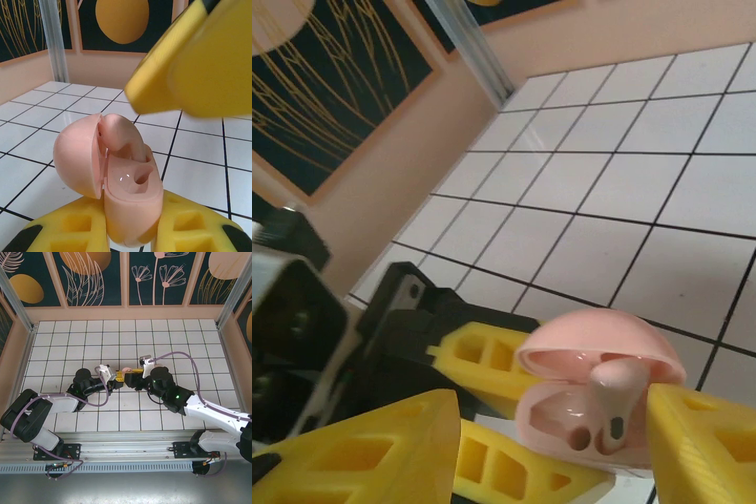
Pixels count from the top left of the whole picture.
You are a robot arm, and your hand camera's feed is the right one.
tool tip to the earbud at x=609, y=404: 0.02 m
